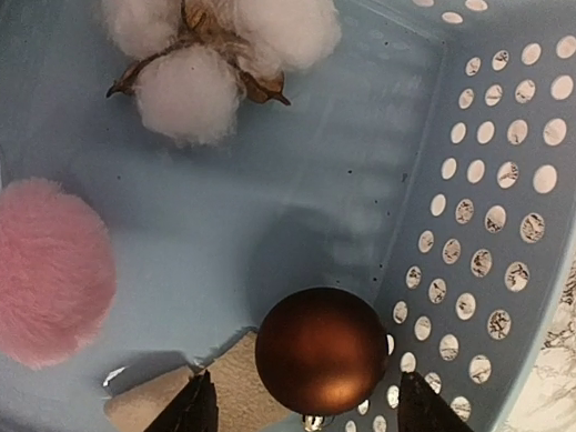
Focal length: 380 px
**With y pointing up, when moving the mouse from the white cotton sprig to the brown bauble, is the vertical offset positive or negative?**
negative

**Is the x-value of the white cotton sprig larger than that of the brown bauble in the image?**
no

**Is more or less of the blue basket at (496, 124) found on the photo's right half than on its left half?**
more

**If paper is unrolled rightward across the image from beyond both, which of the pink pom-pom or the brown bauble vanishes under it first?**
the pink pom-pom

